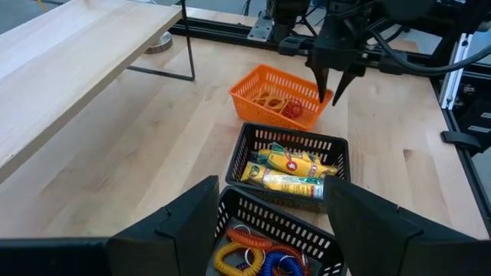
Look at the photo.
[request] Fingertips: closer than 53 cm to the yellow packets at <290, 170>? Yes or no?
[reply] Yes.
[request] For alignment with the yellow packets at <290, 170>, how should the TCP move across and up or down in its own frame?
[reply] 4.8 cm right, 9.9 cm down.
